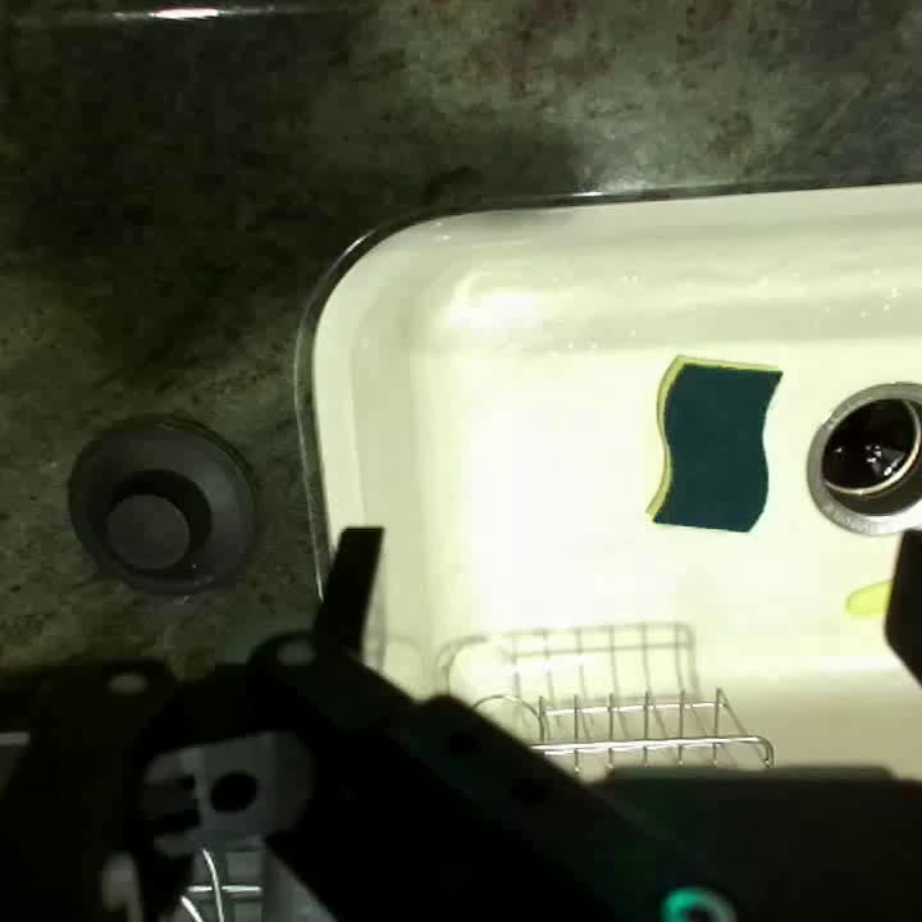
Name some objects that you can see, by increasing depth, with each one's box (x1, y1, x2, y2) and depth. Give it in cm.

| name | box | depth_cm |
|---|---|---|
| black sink stopper | [68, 419, 256, 594] | 39.7 |
| green sponge | [648, 356, 781, 533] | 63.8 |
| metal wire rack | [439, 622, 775, 779] | 71.5 |

